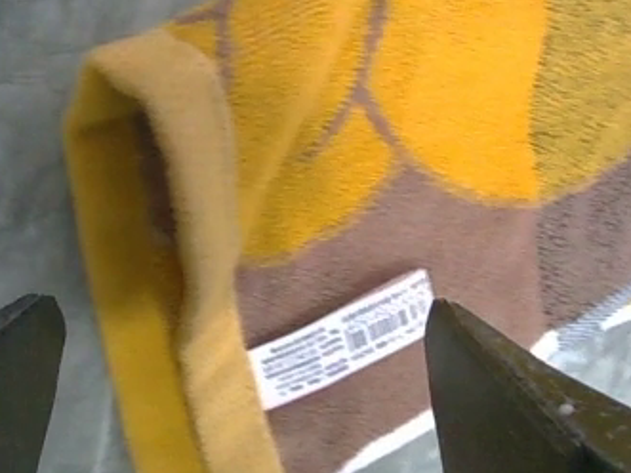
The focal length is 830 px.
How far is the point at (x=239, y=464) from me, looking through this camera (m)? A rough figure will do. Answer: Around 0.18 m.
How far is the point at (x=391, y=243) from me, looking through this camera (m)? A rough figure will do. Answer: Around 0.21 m.
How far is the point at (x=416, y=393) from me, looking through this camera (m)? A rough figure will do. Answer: Around 0.22 m.
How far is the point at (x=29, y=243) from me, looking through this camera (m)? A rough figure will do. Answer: Around 0.16 m.
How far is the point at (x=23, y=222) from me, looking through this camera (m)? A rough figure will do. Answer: Around 0.16 m.
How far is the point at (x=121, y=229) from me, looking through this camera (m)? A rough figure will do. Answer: Around 0.16 m.
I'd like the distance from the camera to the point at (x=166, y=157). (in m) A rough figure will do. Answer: Around 0.15 m.
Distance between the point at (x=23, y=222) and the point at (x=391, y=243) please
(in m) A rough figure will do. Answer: Around 0.09 m.
